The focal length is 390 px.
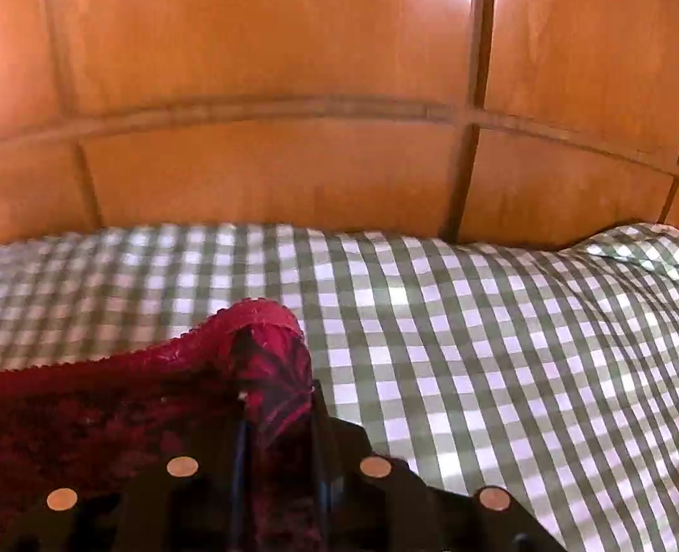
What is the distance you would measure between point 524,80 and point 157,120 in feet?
1.17

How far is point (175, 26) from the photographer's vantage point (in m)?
0.26

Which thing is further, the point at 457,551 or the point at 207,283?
the point at 207,283

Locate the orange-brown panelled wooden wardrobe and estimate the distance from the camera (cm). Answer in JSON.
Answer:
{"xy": [274, 59], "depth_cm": 29.6}

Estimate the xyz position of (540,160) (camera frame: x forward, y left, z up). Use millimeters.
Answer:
(387, -230, 129)

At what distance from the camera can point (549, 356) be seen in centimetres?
29.0

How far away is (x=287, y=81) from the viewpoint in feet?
1.02

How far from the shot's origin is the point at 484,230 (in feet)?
1.43

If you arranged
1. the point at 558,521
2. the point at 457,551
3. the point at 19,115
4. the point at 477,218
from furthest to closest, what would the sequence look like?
the point at 477,218
the point at 19,115
the point at 558,521
the point at 457,551

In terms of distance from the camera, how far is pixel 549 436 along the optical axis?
0.774 feet

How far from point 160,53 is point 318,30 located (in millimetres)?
136

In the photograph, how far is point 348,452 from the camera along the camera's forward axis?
82mm

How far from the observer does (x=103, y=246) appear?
32.9 centimetres

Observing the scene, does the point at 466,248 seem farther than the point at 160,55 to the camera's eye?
Yes

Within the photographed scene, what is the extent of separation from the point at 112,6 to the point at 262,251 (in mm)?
266

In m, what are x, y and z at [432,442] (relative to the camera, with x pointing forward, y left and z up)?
(0.225, -0.061, -0.101)

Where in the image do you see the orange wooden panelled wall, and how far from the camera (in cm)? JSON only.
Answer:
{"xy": [274, 28], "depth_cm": 27.8}

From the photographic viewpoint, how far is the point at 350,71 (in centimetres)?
31.2

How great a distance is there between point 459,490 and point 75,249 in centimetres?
38.9
